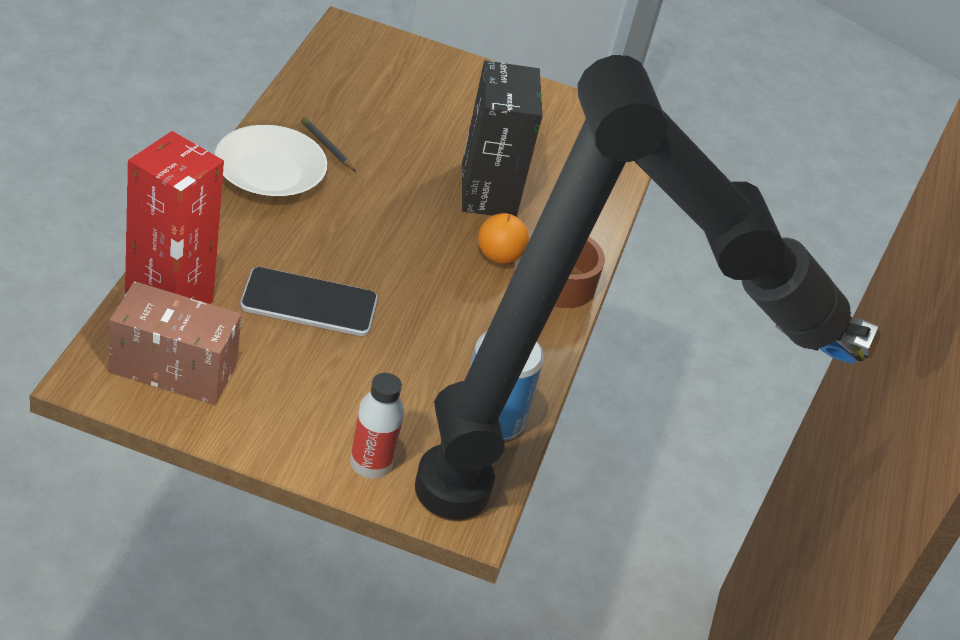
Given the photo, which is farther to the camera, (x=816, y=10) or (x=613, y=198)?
(x=816, y=10)

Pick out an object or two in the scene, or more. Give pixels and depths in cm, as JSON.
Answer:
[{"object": "phone", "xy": [309, 301], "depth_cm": 174.7}, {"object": "pencil", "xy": [327, 143], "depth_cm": 196.1}]

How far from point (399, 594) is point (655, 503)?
553mm

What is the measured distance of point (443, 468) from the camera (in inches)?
60.84

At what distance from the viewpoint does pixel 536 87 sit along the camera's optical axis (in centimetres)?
185.8

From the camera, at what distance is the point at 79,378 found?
5.296 ft

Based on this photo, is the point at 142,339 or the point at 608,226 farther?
the point at 608,226

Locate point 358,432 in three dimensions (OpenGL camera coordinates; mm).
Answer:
(-125, -115, -1555)

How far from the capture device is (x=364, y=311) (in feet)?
5.747

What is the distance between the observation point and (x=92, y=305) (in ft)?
9.837

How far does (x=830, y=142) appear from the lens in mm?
3860

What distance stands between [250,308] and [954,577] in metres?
1.726

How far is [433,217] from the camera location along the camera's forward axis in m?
1.905

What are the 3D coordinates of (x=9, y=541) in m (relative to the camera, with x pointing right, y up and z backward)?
(-0.798, -0.376, -2.574)

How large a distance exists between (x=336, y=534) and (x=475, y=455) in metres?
1.251

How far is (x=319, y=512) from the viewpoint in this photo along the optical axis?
1.566 metres

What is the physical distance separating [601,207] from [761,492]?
1.758 metres
